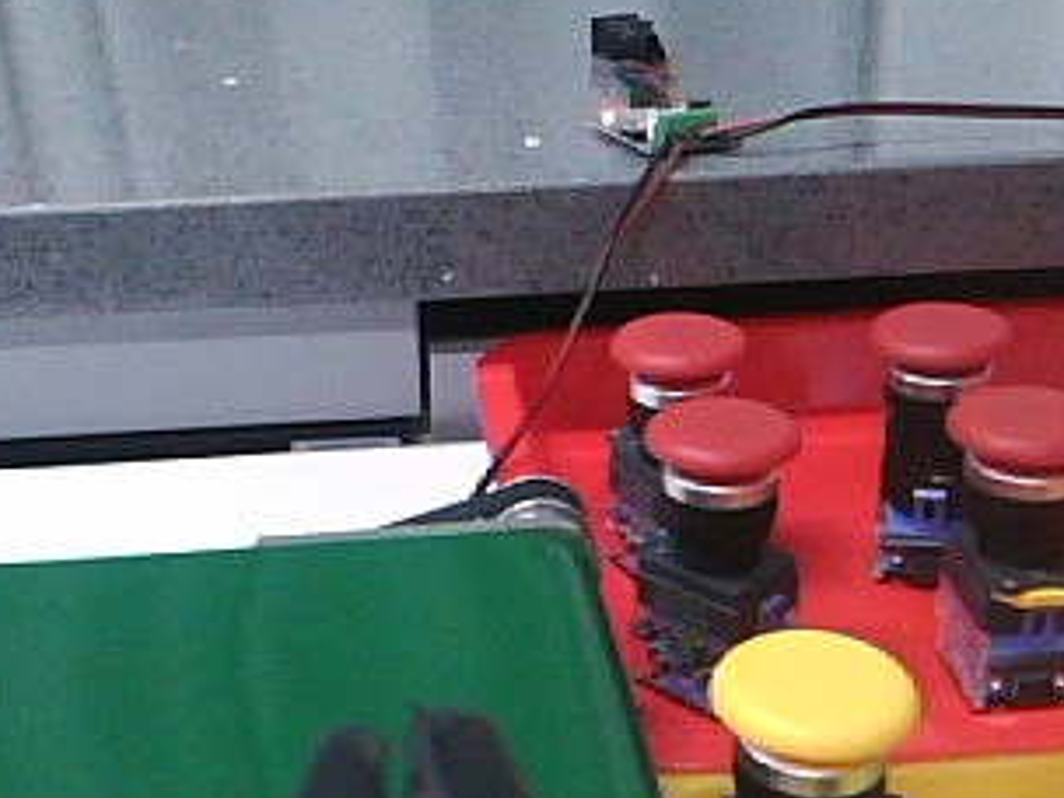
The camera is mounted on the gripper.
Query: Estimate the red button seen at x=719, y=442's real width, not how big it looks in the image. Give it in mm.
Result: roughly 37 millimeters
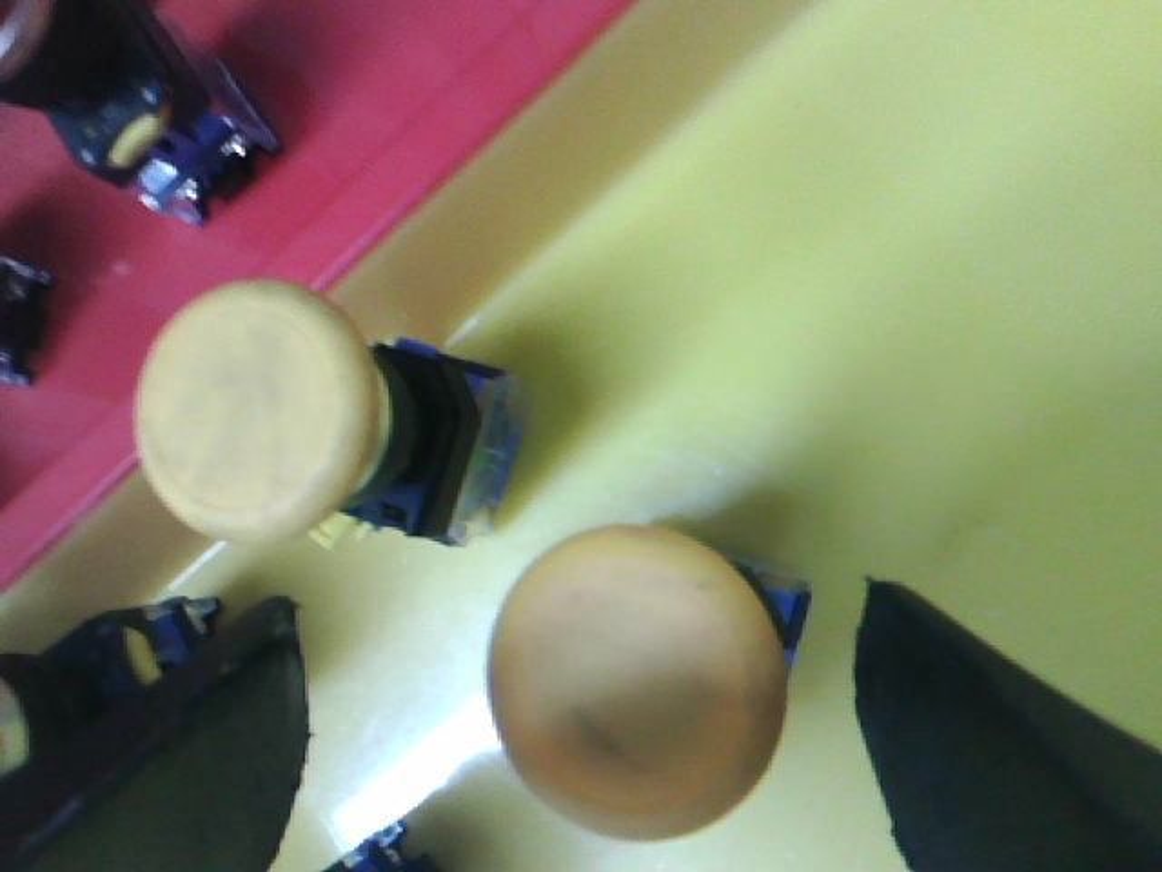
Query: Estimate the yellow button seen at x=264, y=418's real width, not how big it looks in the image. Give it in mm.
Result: roughly 37 millimeters
